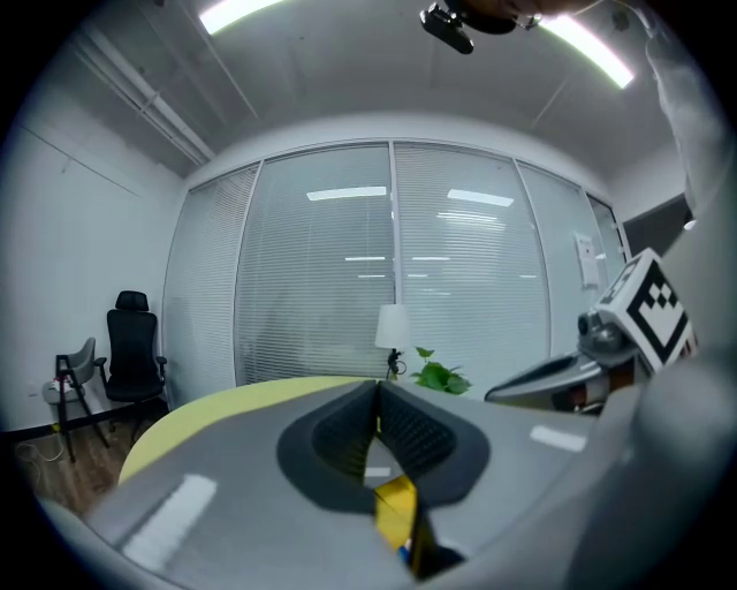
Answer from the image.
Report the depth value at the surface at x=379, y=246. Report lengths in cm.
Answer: Somewhere near 101cm.
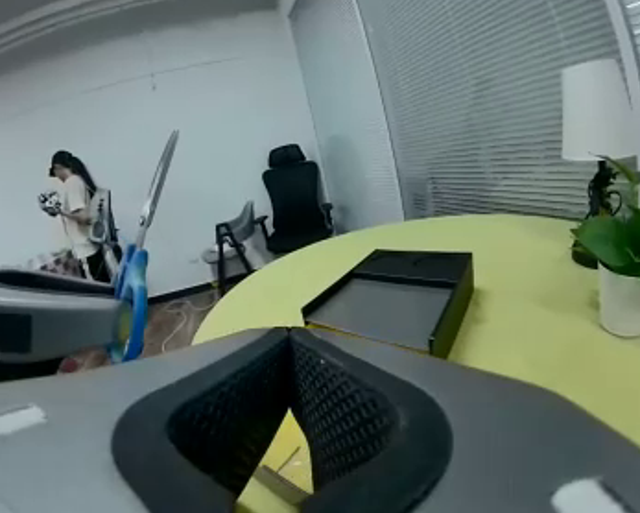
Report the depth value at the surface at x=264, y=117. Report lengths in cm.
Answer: Somewhere near 231cm.
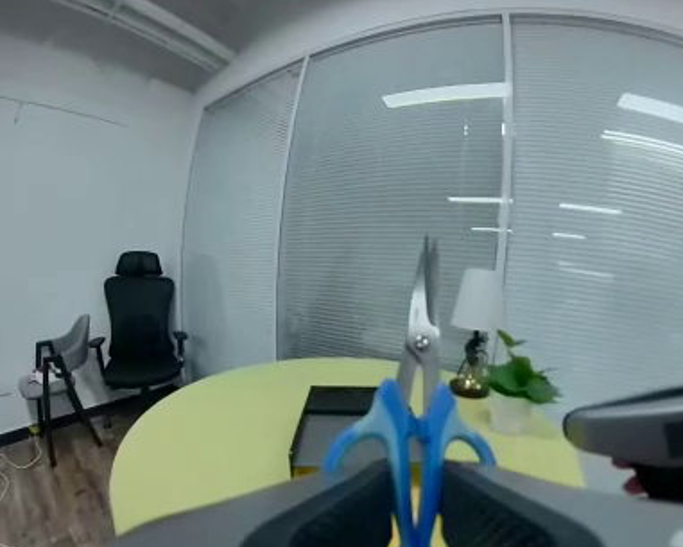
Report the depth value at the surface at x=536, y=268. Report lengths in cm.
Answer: Somewhere near 82cm.
